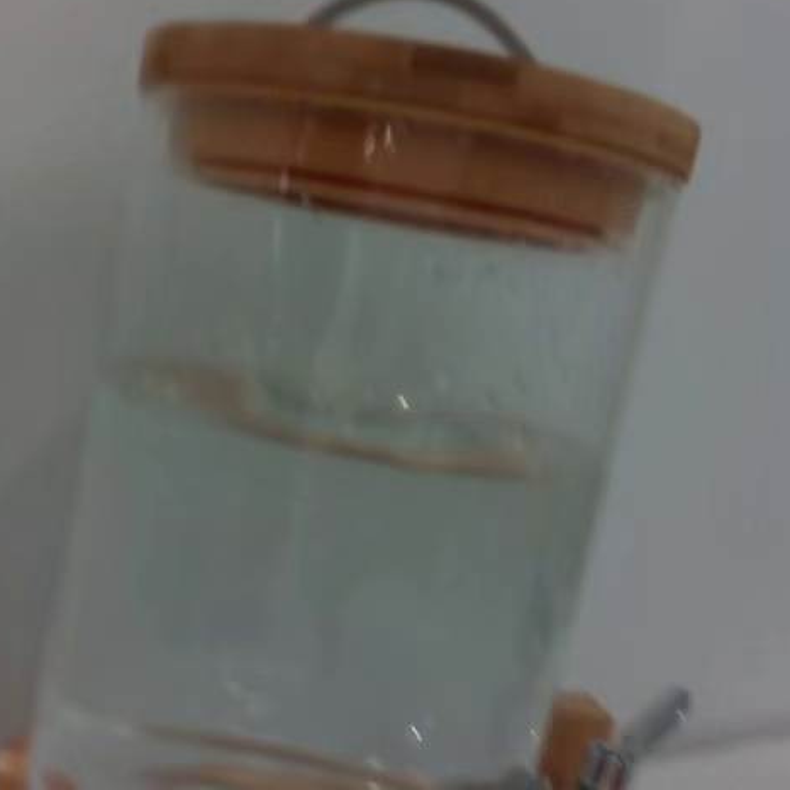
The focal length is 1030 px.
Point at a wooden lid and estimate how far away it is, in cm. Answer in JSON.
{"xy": [434, 136], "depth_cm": 22.4}
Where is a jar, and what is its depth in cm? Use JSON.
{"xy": [389, 256], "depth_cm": 24.2}
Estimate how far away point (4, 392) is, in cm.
36.6
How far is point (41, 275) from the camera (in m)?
0.361
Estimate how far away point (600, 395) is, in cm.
50.6
